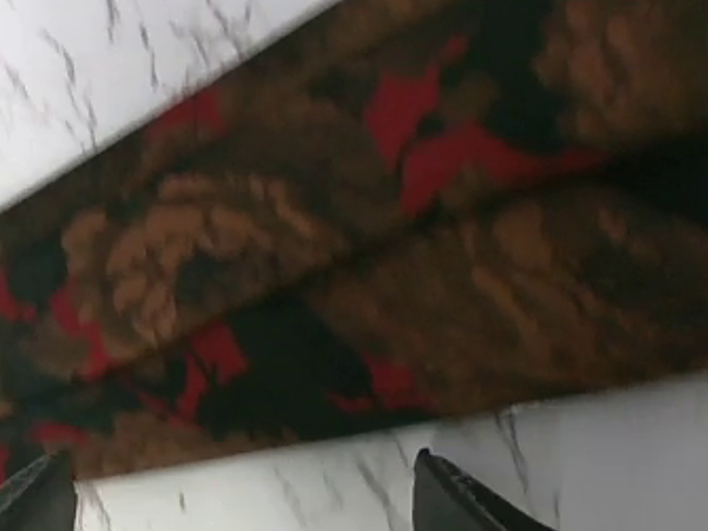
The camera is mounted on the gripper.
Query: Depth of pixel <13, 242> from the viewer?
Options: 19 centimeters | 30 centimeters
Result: 19 centimeters
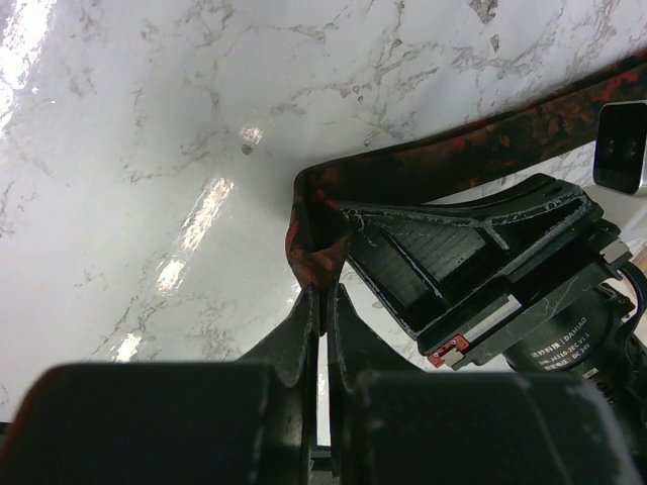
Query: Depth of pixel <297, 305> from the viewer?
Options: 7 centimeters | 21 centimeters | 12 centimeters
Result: 12 centimeters
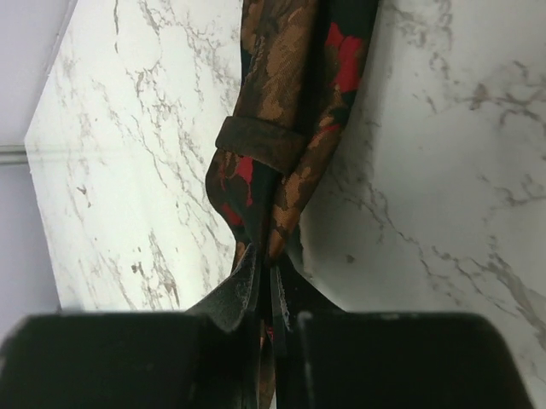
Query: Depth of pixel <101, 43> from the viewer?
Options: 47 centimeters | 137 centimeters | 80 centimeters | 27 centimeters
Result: 27 centimeters
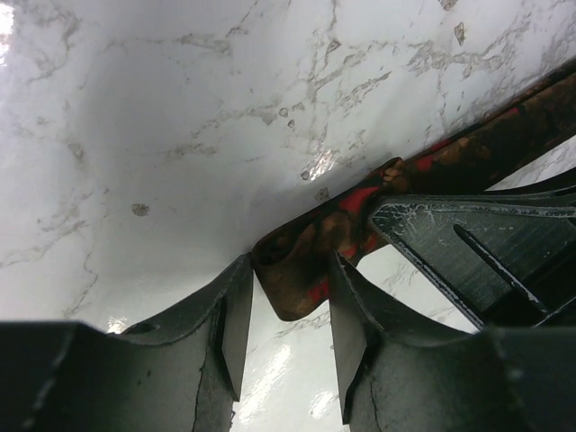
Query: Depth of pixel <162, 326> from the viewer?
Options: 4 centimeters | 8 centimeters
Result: 8 centimeters
